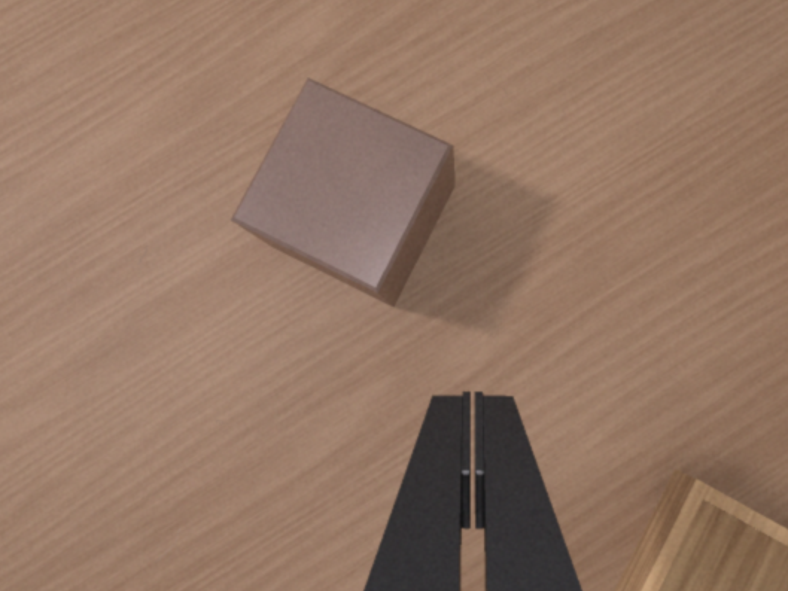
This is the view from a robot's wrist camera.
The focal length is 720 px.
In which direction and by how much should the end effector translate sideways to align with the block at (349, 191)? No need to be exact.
Left 3cm.

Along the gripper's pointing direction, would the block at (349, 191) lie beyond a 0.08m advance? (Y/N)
N.

